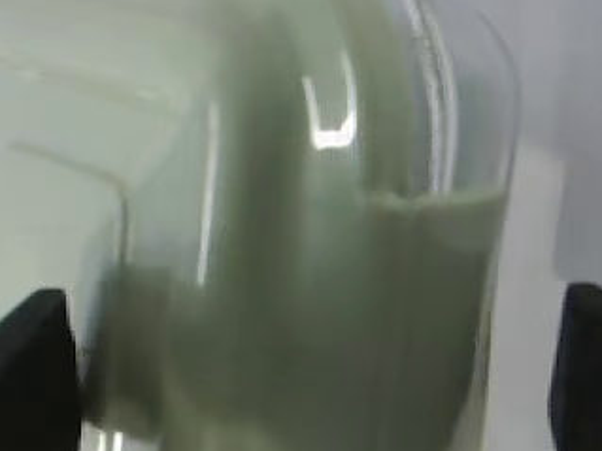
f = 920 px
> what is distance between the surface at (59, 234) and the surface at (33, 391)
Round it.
1 in.
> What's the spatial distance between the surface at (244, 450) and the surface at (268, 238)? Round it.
1 in.
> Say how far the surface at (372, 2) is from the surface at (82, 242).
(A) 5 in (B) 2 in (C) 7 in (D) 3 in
B
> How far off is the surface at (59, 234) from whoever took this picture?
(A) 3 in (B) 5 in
B
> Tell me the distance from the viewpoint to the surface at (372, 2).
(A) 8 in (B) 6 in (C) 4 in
C
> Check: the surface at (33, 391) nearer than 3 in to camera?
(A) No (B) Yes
A
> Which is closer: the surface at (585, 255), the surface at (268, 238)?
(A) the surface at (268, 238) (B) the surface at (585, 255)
A
